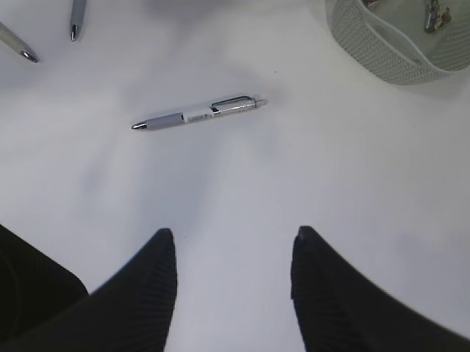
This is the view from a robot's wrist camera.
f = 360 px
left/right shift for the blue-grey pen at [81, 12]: 15.6 cm to the left
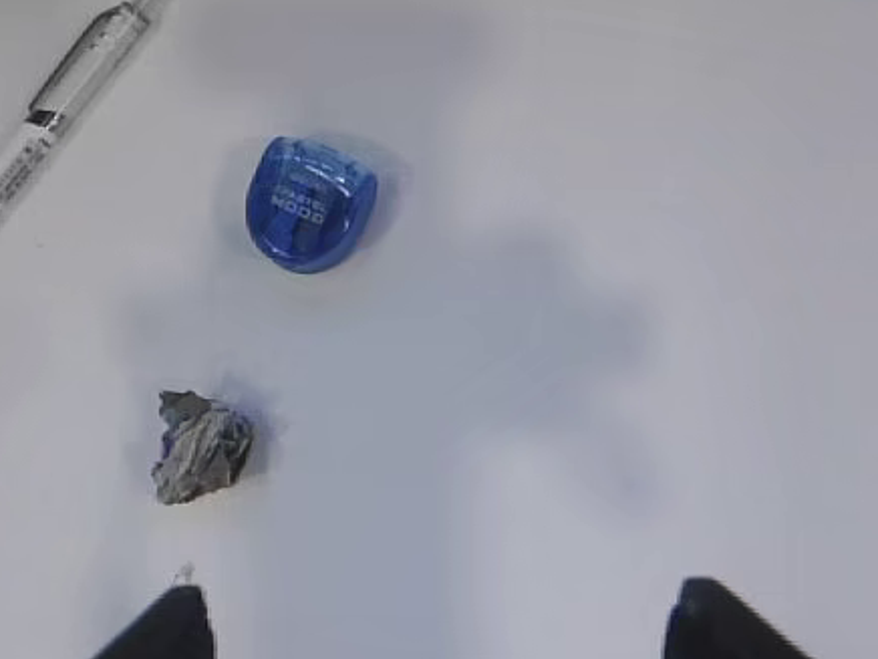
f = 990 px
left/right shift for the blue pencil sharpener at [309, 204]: 3.4 cm to the left
